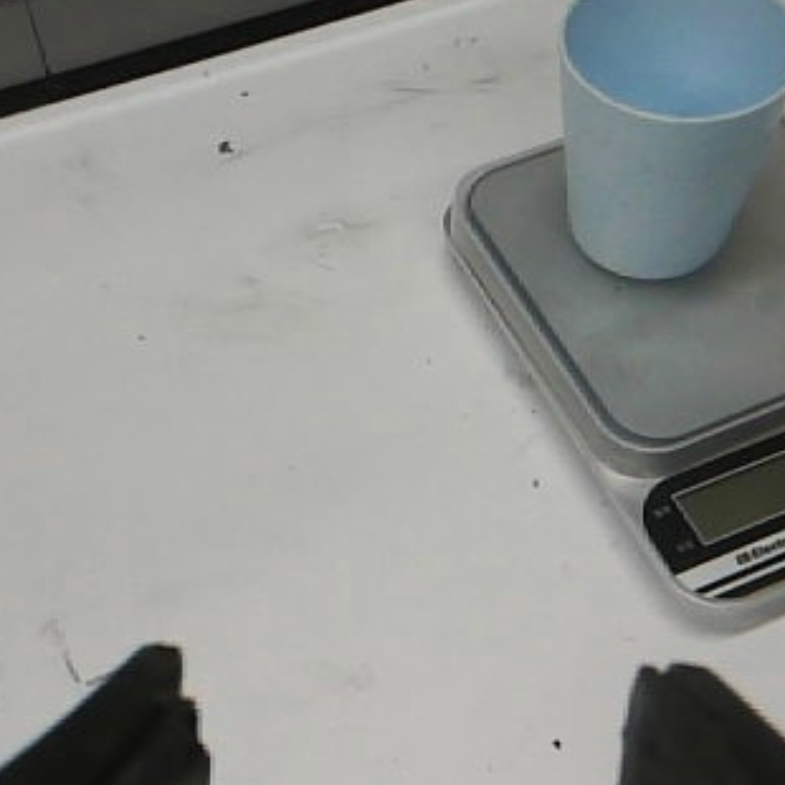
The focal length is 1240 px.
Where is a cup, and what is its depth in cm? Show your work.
Position in the image: (679, 56)
Opposite edges: (563, 121), (778, 121)
Size in the image = 778 - 563 = 215 px
Actual size ≈ 6.6 cm
Depth = focal length × actual size / size in the image = 1240 × 6.6 / 215 = 38.1 cm
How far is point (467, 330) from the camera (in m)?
0.480
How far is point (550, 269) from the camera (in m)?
0.446
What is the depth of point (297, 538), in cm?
42.6
